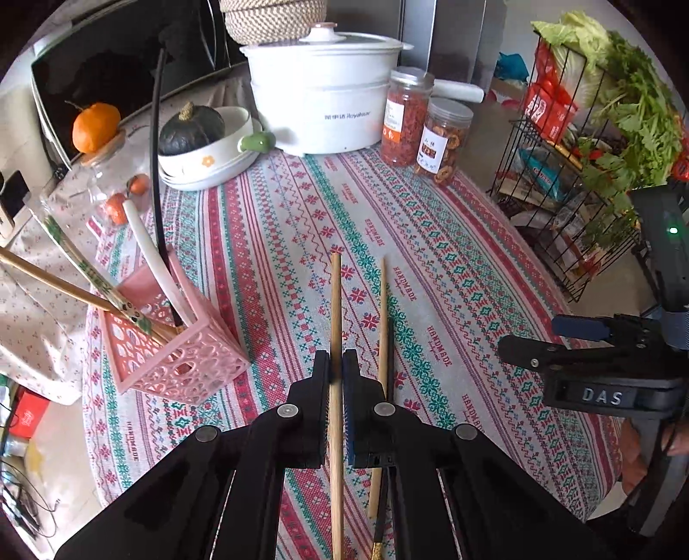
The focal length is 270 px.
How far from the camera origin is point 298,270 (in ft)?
0.881

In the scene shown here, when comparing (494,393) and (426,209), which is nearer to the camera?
(494,393)

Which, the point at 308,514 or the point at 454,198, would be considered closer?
the point at 308,514

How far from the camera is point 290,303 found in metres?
0.250

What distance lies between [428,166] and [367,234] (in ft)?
0.464

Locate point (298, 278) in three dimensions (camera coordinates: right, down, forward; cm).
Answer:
(-3.8, -1.3, 26.5)

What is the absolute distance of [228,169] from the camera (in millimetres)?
315

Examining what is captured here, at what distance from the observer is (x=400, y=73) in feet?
0.786

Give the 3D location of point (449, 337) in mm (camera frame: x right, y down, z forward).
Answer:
(106, 44, 231)

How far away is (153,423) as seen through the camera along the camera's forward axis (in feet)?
0.602

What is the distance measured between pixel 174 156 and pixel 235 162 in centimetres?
8.8

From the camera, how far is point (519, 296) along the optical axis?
0.814ft

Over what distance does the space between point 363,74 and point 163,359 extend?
361 mm

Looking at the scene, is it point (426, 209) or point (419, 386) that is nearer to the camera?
point (419, 386)

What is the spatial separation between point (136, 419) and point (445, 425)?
0.950ft

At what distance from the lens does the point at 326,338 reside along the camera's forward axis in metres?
0.232

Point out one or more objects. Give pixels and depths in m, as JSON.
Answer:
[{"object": "patterned tablecloth", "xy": [280, 241], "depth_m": 0.288}, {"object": "pink utensil basket", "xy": [181, 358], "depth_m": 0.139}]

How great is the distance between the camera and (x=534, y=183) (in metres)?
0.358
